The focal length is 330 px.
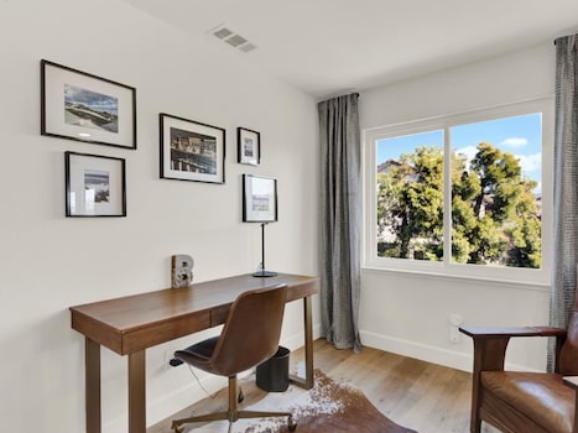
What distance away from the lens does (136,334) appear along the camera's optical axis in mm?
1462

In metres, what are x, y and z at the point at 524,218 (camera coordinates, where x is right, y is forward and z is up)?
(1.79, 2.43, -0.02)

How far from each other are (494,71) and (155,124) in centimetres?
249

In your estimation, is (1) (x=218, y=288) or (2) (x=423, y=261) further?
(2) (x=423, y=261)

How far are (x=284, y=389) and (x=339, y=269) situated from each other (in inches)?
47.5

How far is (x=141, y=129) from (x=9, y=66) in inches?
24.7

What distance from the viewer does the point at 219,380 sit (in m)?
2.45

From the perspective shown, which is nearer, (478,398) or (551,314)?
(478,398)

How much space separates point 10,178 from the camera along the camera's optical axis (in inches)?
62.8

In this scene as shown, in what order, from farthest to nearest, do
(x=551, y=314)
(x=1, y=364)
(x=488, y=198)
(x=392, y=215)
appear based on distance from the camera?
(x=392, y=215) > (x=488, y=198) > (x=551, y=314) > (x=1, y=364)

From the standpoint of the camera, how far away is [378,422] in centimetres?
199

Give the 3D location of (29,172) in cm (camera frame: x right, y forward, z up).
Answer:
(-121, 165, 20)

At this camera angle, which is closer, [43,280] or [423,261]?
[43,280]

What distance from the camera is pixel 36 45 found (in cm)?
167

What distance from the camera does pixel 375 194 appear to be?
3271 millimetres

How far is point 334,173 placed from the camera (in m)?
3.25

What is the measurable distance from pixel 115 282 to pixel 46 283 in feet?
1.06

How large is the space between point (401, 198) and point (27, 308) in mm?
2776

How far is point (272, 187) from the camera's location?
2920mm

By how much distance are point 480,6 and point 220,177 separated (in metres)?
1.96

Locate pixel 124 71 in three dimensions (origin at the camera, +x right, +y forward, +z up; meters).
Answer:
(-0.94, 1.99, 0.84)

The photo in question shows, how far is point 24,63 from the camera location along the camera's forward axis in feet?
5.37

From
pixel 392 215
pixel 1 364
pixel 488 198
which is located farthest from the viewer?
pixel 392 215
